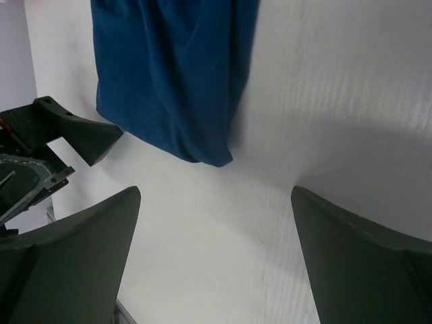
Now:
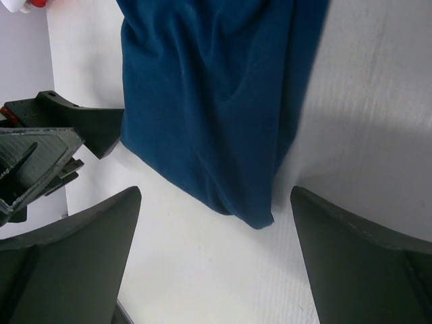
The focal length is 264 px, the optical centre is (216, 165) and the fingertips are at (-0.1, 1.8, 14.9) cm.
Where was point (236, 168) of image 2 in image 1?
[195, 111]
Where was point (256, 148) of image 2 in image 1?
[211, 88]
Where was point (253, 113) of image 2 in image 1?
[206, 55]
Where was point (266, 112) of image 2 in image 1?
[217, 52]
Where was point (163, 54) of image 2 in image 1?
[128, 12]
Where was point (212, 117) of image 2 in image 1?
[173, 65]
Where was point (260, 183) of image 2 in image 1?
[217, 121]
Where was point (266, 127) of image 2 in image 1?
[217, 63]
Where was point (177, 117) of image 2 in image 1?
[143, 73]
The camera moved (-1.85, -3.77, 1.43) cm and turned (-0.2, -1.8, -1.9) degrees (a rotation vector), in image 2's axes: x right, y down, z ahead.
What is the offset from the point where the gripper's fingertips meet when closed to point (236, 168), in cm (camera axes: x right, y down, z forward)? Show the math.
Same point in image 1: (195, 111)
Lens distortion: small
Without the rotation = (195, 111) rotated by (0.2, 1.8, 1.9) degrees = (205, 110)
Shift in y = 110 - 168 = -58 px
Pixels from centre = 110 - 165 = -55 px
Depth = (focal length * move down - pixels from centre * move ahead) / shift = (264 * (-3.77) - (-55) * 1.43) / (-58) = (-995.28 - (-78.65)) / (-58) = -916.63 / (-58) = 15.8 cm
Right of the camera = (x - centre x) * depth / focal length = (236 - 216) * 15.8 / 264 = 1.2 cm
Down from the camera = (y - centre y) * depth / focal length = (168 - 165) * 15.8 / 264 = 0.2 cm
From the fingertips = (right, down, depth) - fingertips = (1.2, 0.2, 15.8) - (-0.1, 1.8, 14.9) = (1.3, -1.6, 0.9) cm
Between the fingers? no
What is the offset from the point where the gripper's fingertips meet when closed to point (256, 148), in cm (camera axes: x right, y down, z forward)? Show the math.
Same point in image 1: (211, 88)
Lens distortion: small
Without the rotation = (211, 88) rotated by (0.2, 1.8, 1.9) degrees = (222, 87)
Shift in y = 87 - 148 = -61 px
Pixels from centre = 87 - 165 = -78 px
Depth = (focal length * move down - pixels from centre * move ahead) / shift = (264 * (-3.77) - (-78) * 1.43) / (-61) = (-995.28 - (-111.54)) / (-61) = -883.74 / (-61) = 14.5 cm
Right of the camera = (x - centre x) * depth / focal length = (256 - 216) * 14.5 / 264 = 2.2 cm
Down from the camera = (y - centre y) * depth / focal length = (148 - 165) * 14.5 / 264 = -0.9 cm
From the fingertips = (right, down, depth) - fingertips = (2.2, -0.9, 14.5) - (-0.1, 1.8, 14.9) = (2.3, -2.7, -0.4) cm
Between the fingers? no
